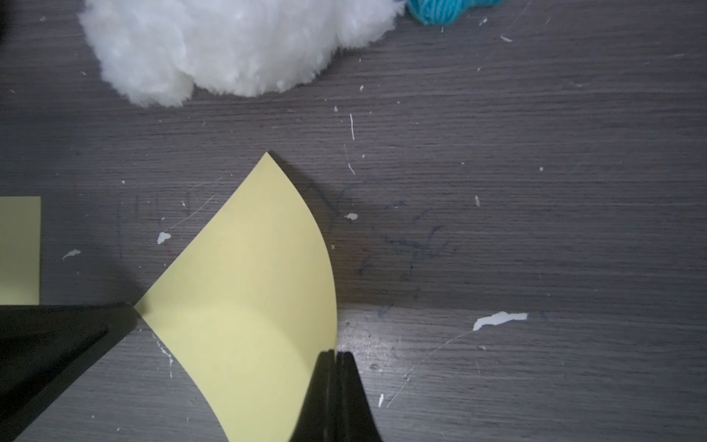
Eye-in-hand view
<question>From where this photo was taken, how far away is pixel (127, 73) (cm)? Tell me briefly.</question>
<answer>In this image, the depth of pixel (127, 73) is roughly 11.9 centimeters.</answer>
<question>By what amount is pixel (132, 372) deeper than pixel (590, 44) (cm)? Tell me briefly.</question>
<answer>From the viewpoint, pixel (132, 372) is farther than pixel (590, 44) by approximately 2.9 centimeters.</answer>
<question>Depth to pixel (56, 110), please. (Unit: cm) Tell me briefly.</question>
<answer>The depth of pixel (56, 110) is 18.6 centimeters.</answer>
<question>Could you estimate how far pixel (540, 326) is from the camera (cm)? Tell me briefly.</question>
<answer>Pixel (540, 326) lies at roughly 15.2 centimeters from the camera.</answer>
